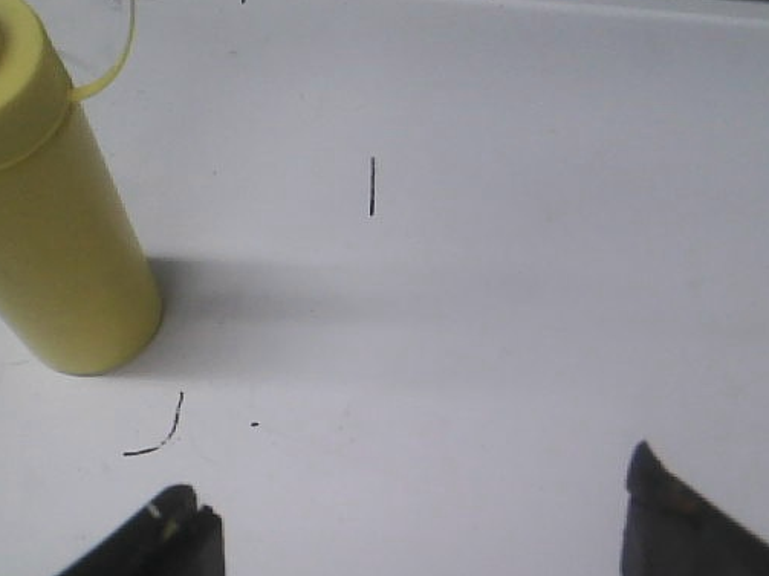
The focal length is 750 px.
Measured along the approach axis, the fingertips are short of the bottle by 13 centimeters.
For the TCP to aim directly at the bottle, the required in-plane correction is 12 centimeters to the left and 3 centimeters up.
